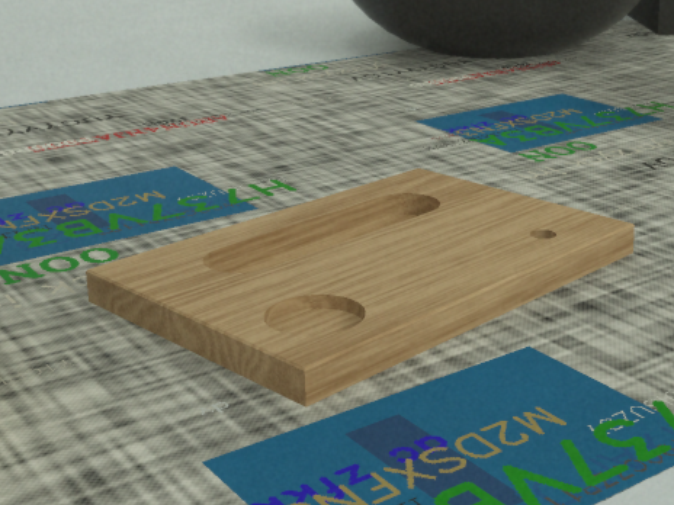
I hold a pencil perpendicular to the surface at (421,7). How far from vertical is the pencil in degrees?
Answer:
59 degrees
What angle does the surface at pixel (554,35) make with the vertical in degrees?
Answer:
50 degrees
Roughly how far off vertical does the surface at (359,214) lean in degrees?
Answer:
0 degrees
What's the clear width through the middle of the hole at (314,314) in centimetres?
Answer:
2.1 cm
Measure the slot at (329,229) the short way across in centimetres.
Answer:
1.9 cm
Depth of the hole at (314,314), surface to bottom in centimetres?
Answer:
0.3 cm
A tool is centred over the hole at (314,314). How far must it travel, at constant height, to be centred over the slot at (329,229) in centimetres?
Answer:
5.3 cm
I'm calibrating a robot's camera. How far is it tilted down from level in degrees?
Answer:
21 degrees
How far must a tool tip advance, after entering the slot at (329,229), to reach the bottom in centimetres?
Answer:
0.6 cm
